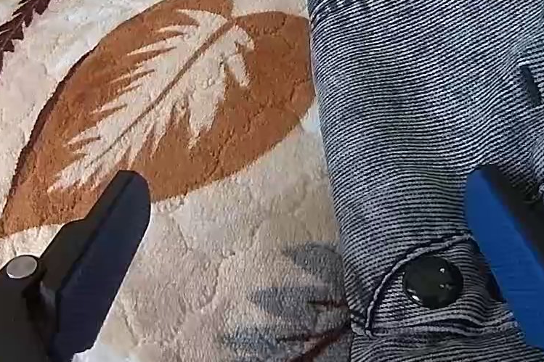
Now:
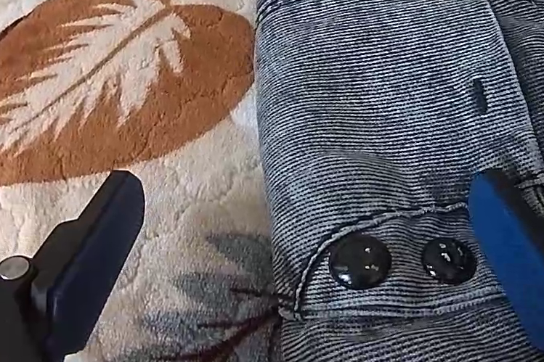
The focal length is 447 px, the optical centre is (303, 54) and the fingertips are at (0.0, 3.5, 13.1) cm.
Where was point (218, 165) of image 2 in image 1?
[291, 175]
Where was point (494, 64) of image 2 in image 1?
[543, 46]
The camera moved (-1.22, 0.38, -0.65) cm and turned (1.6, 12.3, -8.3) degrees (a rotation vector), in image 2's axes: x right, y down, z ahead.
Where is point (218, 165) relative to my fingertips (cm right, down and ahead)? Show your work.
In image 1: (291, 175)
Lens distortion: small
Without the rotation = (291, 175) rotated by (-1.6, -12.3, 8.3) degrees = (173, 183)
Disparity in x = 173 - 218 = -45 px
Pixels from centre = 173 - 303 = -130 px
Depth = (focal length * move right - pixels from centre * move ahead) / disparity = (447 * (-1.22) - (-130) * (-0.65)) / (-45) = (-545.34 - 84.5) / (-45) = -629.84 / (-45) = 14.0 cm
Right of the camera = (x - centre x) * depth / focal length = (218 - 303) * 14.0 / 447 = -2.7 cm
Down from the camera = (y - centre y) * depth / focal length = (165 - 54) * 14.0 / 447 = 3.5 cm
From the fingertips = (right, down, depth) - fingertips = (-2.7, 3.5, 14.0) - (0.0, 3.5, 13.1) = (-2.7, 0.0, 0.9) cm
Between the fingers? maybe
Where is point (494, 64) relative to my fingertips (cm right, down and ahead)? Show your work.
In image 1: (543, 46)
Lens distortion: too large to triangulate
Depth by eye ≈ 13.3 cm
Right of the camera ≈ 6.1 cm
Down from the camera ≈ 0.3 cm
From the fingertips = (right, down, depth) - fingertips = (6.1, 0.3, 13.3) - (0.0, 3.5, 13.1) = (6.1, -3.2, 0.2) cm
Between the fingers? no
